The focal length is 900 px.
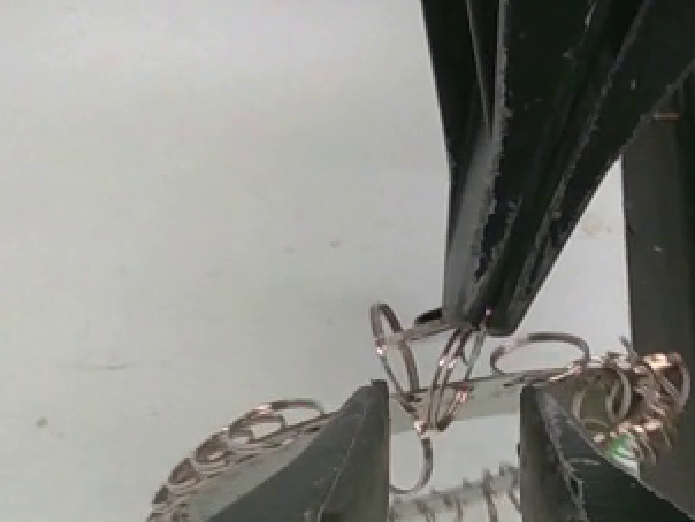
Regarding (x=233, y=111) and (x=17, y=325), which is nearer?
(x=17, y=325)

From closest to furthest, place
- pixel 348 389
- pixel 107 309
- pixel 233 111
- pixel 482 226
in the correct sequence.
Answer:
pixel 482 226 < pixel 348 389 < pixel 107 309 < pixel 233 111

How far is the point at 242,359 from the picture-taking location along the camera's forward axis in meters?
0.393

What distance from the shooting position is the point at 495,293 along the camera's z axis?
0.505 feet

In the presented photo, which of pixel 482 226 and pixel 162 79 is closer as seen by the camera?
pixel 482 226

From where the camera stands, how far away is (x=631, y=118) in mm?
132

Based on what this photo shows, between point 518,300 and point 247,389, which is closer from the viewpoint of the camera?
point 518,300

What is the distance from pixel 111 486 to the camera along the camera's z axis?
369mm

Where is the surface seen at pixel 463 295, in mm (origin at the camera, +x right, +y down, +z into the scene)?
(21, 6, 158)

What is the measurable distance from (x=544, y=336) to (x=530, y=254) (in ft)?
0.818

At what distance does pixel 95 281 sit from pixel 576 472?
343 millimetres

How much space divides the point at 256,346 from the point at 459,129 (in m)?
0.247

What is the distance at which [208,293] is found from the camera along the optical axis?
1.345 ft

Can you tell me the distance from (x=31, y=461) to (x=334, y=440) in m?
0.292

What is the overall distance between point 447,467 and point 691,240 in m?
0.163

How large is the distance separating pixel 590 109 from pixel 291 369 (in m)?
0.273

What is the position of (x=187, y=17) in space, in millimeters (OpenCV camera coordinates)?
(-82, -127, 490)

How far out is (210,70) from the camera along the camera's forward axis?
47.2 cm

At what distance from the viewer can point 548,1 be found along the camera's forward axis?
123 mm

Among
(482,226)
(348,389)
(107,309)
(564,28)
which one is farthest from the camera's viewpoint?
(107,309)

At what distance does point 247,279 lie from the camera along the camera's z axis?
41.2 cm

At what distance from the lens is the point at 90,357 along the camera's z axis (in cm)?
39.8

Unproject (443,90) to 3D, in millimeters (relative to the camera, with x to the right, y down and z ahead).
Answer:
(18, -31, 166)
